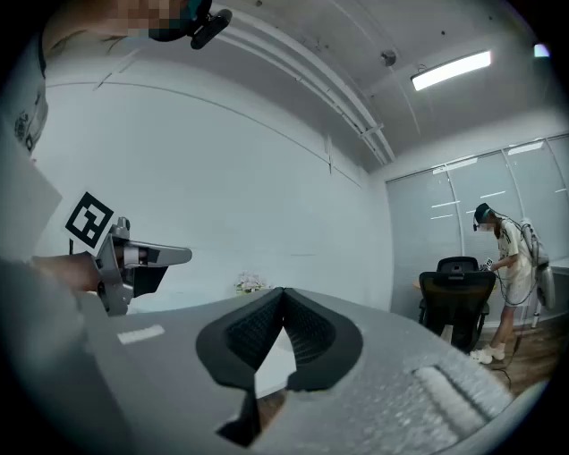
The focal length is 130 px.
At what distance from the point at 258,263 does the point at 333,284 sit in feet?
2.732

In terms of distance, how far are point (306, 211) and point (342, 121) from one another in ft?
6.948

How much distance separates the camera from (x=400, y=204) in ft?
5.596

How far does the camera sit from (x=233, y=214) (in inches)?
31.28

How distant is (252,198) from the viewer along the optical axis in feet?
2.884

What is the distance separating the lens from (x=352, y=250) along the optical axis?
149.0 centimetres

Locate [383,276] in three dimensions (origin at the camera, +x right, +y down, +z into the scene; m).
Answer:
(1.500, 0.751, 1.727)

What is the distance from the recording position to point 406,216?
63.48 inches

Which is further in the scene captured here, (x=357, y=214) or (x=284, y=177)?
(x=357, y=214)

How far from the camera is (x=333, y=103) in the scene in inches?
44.02

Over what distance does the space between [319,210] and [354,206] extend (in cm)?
72.2

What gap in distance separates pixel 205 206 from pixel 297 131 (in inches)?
46.78

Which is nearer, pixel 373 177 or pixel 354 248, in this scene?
pixel 354 248

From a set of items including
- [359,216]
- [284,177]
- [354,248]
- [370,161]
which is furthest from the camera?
[370,161]

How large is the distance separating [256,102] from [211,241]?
1319 millimetres

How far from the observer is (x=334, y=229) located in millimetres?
1331

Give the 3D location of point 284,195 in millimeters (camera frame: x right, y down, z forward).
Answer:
(-3, -249, 1028)

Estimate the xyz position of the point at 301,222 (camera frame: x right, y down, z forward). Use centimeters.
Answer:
(13.5, -4.4, 109.4)

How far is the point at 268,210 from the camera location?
0.938m

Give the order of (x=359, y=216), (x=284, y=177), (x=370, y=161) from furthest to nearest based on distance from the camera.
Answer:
(x=370, y=161)
(x=359, y=216)
(x=284, y=177)

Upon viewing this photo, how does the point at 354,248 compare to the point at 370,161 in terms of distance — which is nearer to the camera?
the point at 354,248

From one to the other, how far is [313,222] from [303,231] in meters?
0.151

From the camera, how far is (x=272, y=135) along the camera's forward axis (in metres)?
1.029
